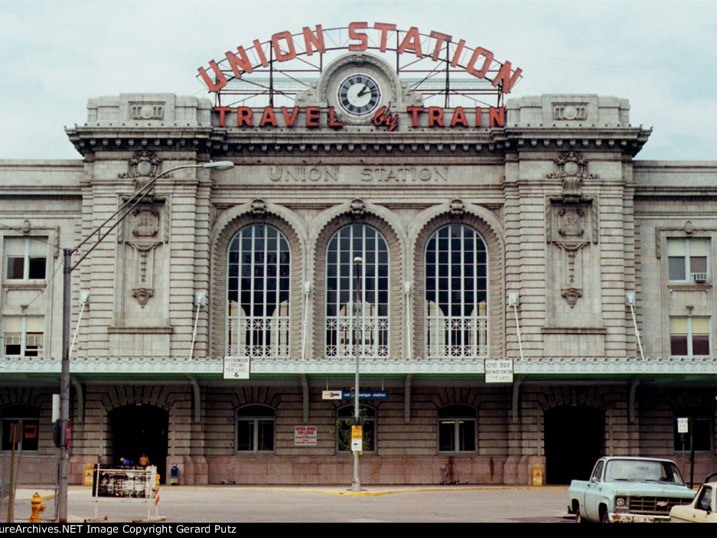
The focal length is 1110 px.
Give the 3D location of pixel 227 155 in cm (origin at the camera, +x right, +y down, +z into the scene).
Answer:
(-616, -533, 5221)

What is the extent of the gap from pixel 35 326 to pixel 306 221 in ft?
45.5

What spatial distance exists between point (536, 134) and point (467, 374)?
37.7ft

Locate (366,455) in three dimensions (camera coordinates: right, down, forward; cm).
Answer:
(38, 850, 5050)

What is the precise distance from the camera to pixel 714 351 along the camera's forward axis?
2061 inches

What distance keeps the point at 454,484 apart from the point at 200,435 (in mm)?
11587

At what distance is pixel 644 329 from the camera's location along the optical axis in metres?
52.2

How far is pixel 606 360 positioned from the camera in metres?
47.3

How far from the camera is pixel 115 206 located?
166 feet

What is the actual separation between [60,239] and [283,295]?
11.0m

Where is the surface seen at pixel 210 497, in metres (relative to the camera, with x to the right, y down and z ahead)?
(-5.15, 7.90, 38.46)

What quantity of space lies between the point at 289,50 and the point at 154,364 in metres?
17.0

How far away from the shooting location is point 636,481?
79.1 feet

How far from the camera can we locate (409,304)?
51.6 metres

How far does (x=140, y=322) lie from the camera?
50108 millimetres

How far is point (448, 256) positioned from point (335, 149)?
24.2 feet

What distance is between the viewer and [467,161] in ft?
171

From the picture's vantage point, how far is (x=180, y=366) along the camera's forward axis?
46.7 m
